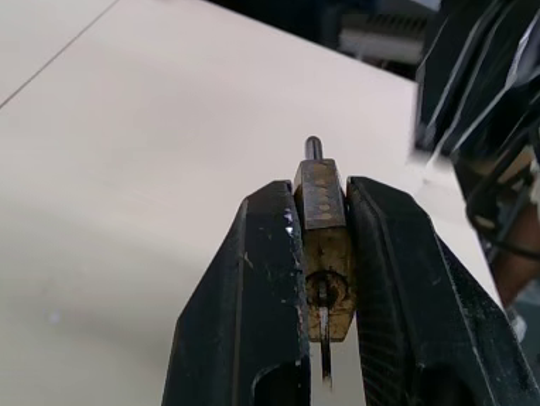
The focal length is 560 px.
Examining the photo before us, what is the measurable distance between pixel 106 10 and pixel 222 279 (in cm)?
52.4

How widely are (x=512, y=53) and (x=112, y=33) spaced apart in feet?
1.49

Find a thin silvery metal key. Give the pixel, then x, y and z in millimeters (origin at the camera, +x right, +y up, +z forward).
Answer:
[323,337], at (9, -22, 95)

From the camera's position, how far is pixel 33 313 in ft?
0.84

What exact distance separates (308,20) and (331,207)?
701 mm

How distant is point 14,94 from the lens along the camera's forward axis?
1.239 ft

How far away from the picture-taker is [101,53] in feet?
1.52

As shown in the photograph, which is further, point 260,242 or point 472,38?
point 472,38

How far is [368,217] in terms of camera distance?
0.269 feet

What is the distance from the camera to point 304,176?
0.10 metres

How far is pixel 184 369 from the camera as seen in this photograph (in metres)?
0.06

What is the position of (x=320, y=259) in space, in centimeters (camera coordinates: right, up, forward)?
(0.8, -0.9, 8.7)

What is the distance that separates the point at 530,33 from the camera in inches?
4.71

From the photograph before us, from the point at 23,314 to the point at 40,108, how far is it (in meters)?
0.17

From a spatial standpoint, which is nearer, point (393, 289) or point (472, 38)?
point (393, 289)

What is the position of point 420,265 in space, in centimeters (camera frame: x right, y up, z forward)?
(1.9, -0.8, 7.0)

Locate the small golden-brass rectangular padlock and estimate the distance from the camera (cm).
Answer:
[323,242], 8.7 cm

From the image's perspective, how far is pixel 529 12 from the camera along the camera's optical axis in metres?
0.12
